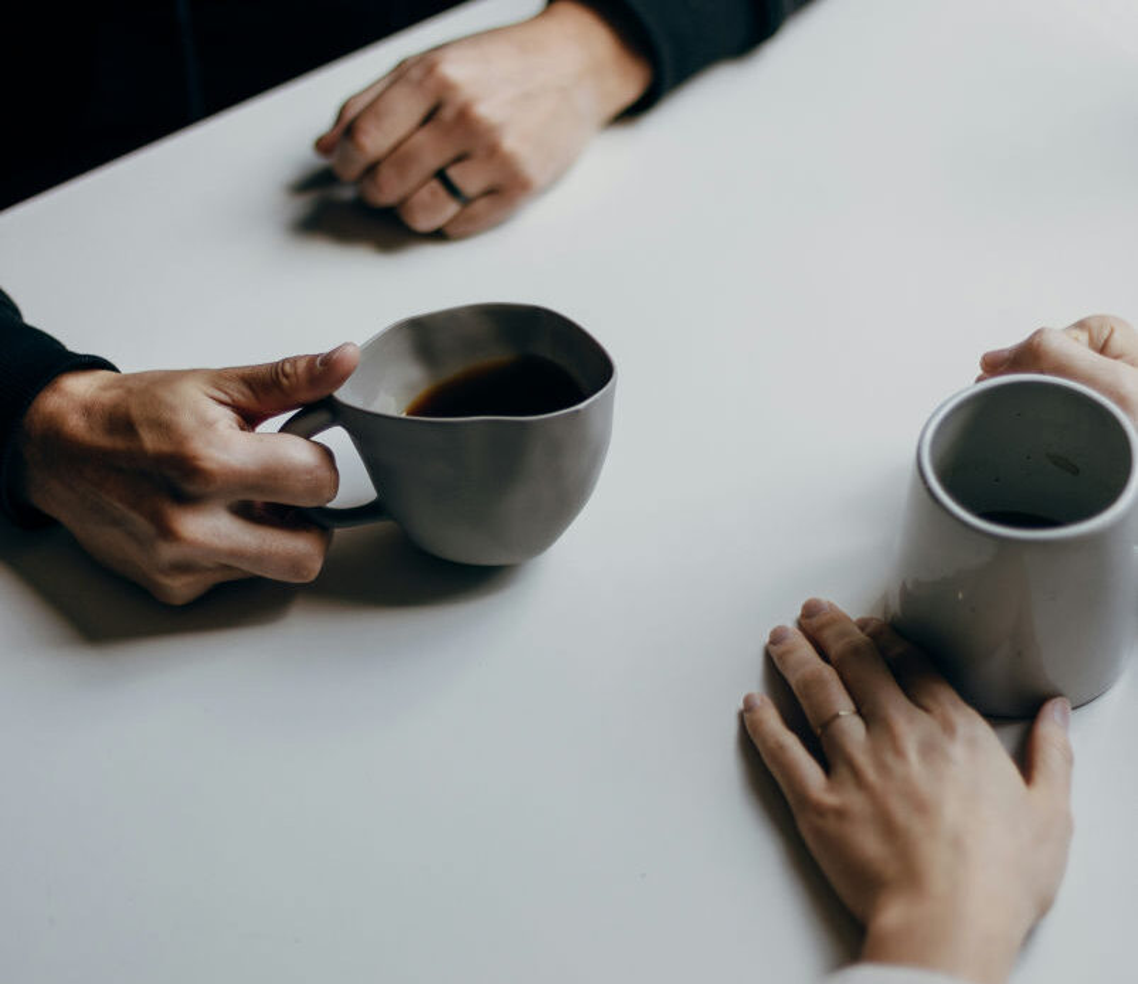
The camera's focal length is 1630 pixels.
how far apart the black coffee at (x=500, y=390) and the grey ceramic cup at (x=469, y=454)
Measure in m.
0.064 m

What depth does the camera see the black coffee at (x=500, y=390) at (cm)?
65.8 cm

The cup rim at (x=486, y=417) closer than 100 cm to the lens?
yep

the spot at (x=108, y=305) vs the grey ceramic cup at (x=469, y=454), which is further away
the spot at (x=108, y=305)

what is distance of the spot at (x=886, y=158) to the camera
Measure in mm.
831 mm

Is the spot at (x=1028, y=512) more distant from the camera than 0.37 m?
yep

